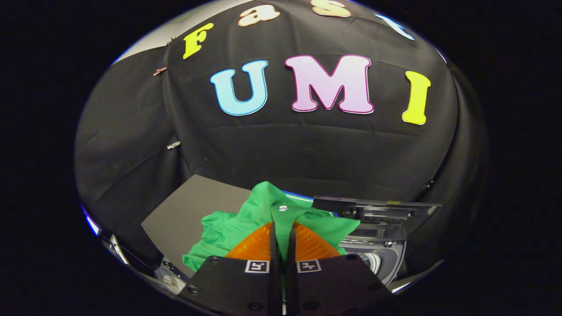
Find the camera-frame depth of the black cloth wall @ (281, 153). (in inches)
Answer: The depth is 30.9 inches.
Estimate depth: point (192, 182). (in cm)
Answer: Approximately 42.7 centimeters.
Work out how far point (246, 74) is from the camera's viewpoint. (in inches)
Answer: That's 21.4 inches.
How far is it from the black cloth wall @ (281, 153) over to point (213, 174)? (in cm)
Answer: Roughly 66.8 centimeters.
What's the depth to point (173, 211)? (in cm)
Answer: Close to 33.0 centimeters.
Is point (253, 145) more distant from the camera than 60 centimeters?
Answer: yep
